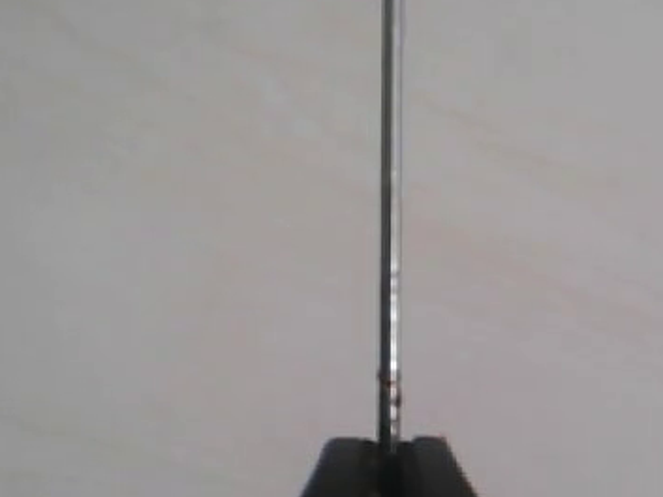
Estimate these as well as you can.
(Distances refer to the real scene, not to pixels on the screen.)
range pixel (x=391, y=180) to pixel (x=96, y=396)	0.108 meters.
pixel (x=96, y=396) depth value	0.279 meters.
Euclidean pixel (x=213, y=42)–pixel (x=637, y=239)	0.137 meters.
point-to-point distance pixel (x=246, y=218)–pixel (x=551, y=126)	0.093 meters.
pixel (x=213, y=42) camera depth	0.274 meters.
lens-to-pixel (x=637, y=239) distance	0.267 meters.
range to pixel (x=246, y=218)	0.275 meters.
